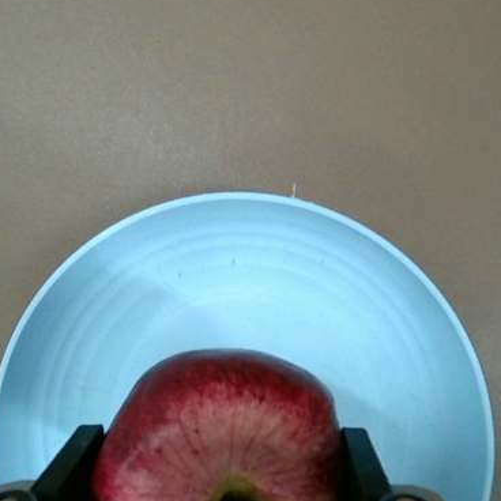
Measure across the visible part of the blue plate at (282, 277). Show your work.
True span ≈ 18.4 cm
Edge pixels: (17, 329), (481, 369)
Span in pixels = √((481 - 17)² + (369 - 329)²) = 466 px
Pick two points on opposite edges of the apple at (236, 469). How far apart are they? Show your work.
True span ≈ 6.0 cm
Edge pixels: (94, 469), (338, 469)
Span in pixels = 338 - 94 = 244 px
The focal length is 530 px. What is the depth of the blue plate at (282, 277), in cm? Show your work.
Distance from the camera = focal length × true span / span in pixels = 530 × 18.4 / 466 = 20.9 cm
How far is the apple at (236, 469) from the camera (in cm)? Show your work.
Distance from the camera = focal length × true span / span in pixels = 530 × 6.0 / 244 = 13.0 cm
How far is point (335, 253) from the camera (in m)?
0.22
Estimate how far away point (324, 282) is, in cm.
22.4
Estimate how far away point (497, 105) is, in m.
0.23
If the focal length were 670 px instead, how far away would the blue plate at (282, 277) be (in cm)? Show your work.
Distance from the camera = focal length × true span / span in pixels = 670 × 18.4 / 466 = 26.5 cm
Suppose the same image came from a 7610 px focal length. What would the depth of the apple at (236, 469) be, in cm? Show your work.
Distance from the camera = focal length × true span / span in pixels = 7610 × 6.0 / 244 = 187.1 cm
